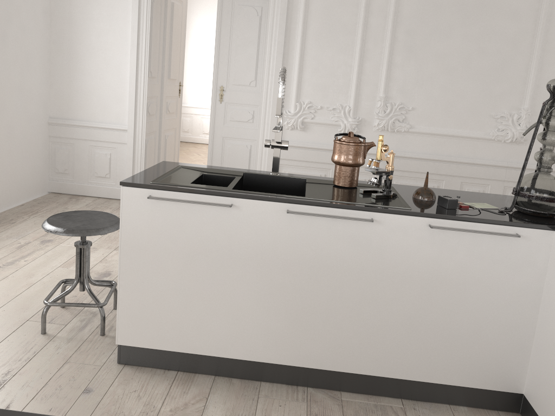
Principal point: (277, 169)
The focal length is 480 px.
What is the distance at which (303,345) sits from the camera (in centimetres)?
219

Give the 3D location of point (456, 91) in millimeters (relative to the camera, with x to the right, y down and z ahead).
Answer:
(1789, -784, 4785)

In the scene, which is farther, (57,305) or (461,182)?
(461,182)

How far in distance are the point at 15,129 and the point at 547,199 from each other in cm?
444

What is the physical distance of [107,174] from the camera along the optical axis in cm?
517

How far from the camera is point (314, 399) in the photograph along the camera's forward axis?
2145 mm

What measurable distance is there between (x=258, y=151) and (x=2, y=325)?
2.98m

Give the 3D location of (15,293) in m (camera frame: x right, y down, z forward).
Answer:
(-1.58, 0.74, 2.88)

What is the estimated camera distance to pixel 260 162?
5.03 meters

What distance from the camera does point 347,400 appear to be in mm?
2158

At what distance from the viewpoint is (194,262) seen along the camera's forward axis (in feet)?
7.09

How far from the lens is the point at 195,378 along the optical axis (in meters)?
2.22

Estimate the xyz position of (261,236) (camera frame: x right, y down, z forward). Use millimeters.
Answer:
(-71, 298, 2119)

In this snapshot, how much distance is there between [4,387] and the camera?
80.4 inches

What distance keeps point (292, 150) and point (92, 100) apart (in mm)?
2177

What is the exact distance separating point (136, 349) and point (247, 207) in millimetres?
879

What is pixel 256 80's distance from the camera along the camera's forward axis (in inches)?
216

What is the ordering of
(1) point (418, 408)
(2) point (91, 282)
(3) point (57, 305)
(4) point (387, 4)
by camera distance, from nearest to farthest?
(1) point (418, 408)
(3) point (57, 305)
(2) point (91, 282)
(4) point (387, 4)

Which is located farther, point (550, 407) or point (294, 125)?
point (294, 125)

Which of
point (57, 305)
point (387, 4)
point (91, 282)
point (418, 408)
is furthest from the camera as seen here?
point (387, 4)

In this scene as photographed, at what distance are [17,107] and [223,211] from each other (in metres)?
3.38

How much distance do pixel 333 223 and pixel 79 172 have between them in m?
3.93

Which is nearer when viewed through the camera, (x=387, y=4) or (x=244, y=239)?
(x=244, y=239)
